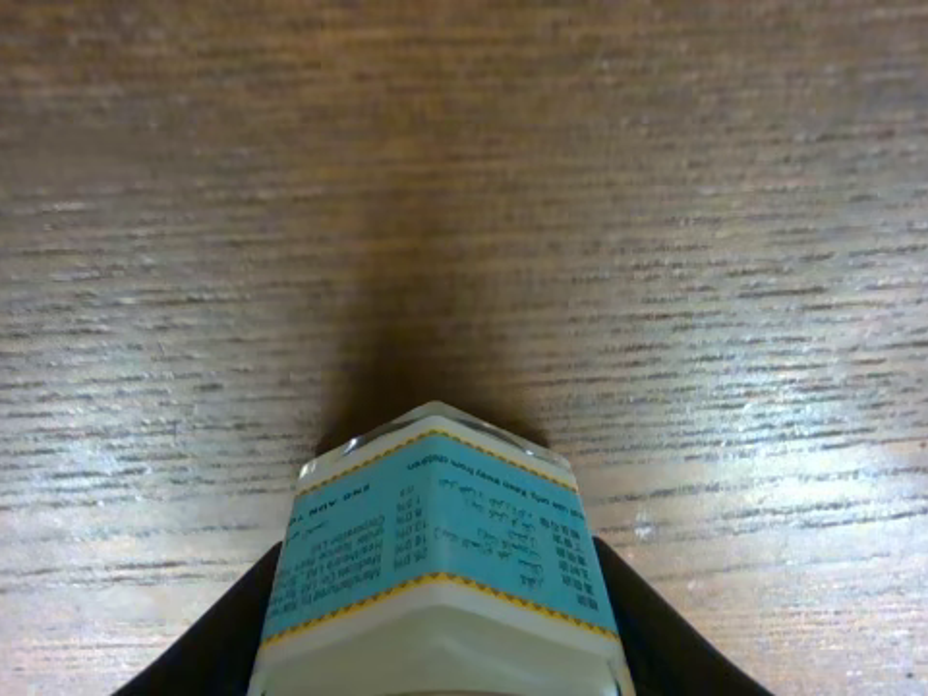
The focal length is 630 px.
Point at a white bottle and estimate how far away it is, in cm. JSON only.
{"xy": [441, 596], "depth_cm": 6.1}
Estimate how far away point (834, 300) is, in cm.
8.3
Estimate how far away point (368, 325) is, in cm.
8.2
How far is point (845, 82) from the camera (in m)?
0.069
